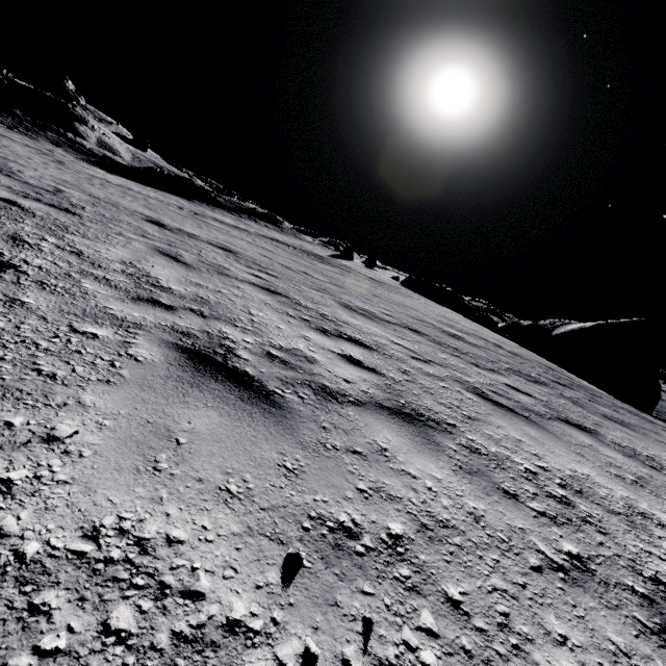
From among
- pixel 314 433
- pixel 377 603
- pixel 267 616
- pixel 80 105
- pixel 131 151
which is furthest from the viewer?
pixel 80 105

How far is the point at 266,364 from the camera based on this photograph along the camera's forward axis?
9.93 feet

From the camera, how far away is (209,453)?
5.56 ft

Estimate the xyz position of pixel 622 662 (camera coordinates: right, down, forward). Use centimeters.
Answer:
(127, 145, 146)

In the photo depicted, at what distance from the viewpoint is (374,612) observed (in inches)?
49.0

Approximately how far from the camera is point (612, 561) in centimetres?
218

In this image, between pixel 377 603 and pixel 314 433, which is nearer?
pixel 377 603

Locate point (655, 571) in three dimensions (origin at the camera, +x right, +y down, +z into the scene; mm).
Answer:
(2184, 1619, 2258)

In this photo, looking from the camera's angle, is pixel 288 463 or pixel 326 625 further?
pixel 288 463

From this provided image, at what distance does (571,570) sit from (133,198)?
17.2 m

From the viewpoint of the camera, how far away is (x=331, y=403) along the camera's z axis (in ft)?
9.14

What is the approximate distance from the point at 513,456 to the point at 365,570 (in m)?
2.45

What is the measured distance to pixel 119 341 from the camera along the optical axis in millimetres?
2395

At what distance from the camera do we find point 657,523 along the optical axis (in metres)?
3.03

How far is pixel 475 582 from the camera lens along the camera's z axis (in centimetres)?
157

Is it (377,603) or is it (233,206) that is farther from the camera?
(233,206)

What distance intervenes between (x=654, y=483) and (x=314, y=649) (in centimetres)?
520

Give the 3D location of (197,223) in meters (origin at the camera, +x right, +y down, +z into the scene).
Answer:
(-5.90, -4.77, 14.46)

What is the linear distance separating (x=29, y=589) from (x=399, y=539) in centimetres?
140

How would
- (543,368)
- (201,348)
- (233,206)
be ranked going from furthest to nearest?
(233,206)
(543,368)
(201,348)

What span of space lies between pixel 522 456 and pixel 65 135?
5562 cm

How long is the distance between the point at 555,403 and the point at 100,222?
9514mm

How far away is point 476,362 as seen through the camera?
7.67 meters
